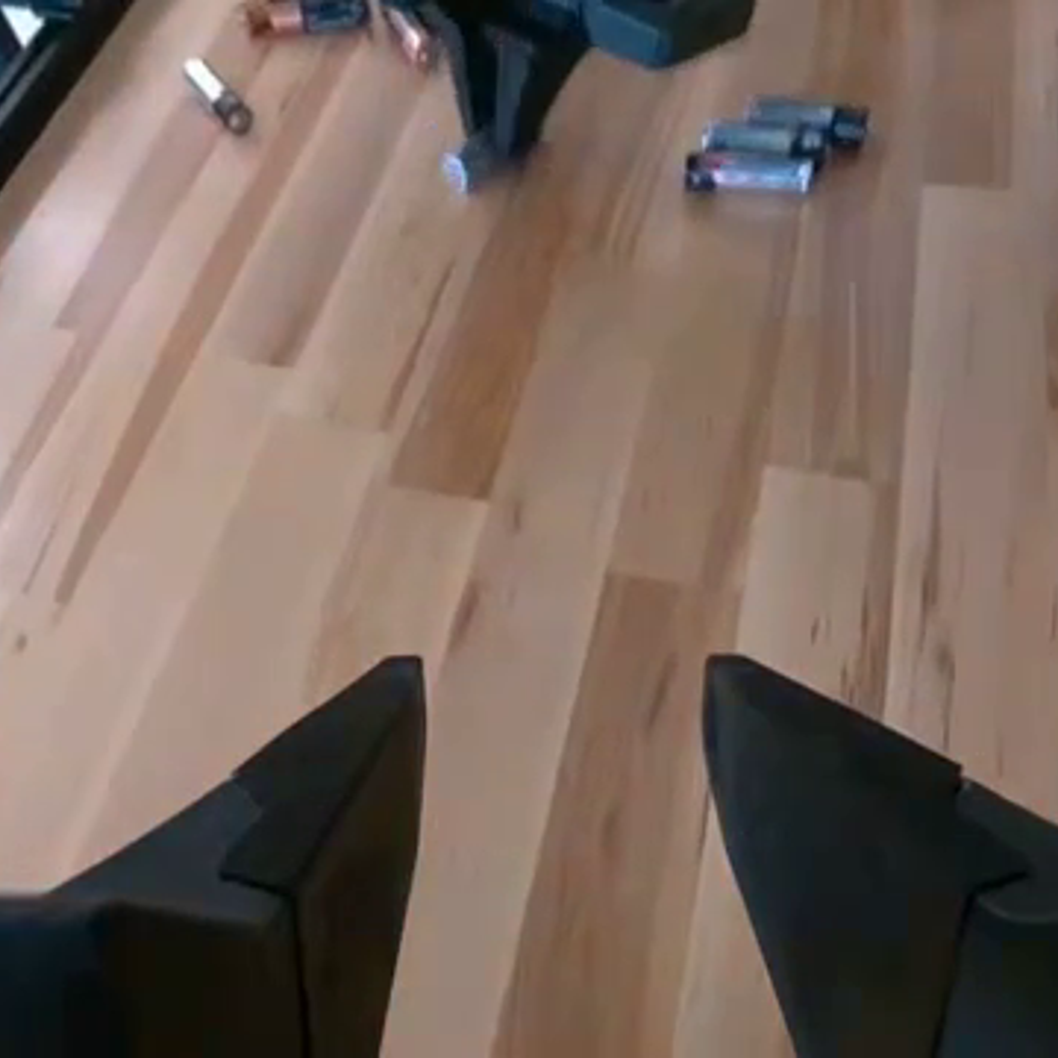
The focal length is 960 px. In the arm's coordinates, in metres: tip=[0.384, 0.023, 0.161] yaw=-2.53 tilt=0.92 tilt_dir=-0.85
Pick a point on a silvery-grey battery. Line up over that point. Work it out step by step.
Silvery-grey battery: at (715, 171)
Where the gripper would land: (626, 948)
Offset right in the image ≈ 0.058 m
Offset up in the image ≈ 0.284 m
Image right, in the arm's axes = (cos(yaw), sin(yaw)) = (cos(-2.53), sin(-2.53)) = (-0.819, -0.574)
Image up, in the arm's axes = (-sin(yaw), cos(yaw)) = (0.574, -0.819)
Move = offset right × image right + offset up × image up = 0.058 × (-0.819, -0.574) + 0.284 × (0.574, -0.819) = (0.116, -0.266) m
New position = tip + move = (0.384, 0.023) + (0.116, -0.266) = (0.500, -0.243) m
Length of the move = √(0.116² + (-0.266)²) = 0.290 m
Lined up before the move (within 0.02 m)? 0.290 ≥ 0.02, so no
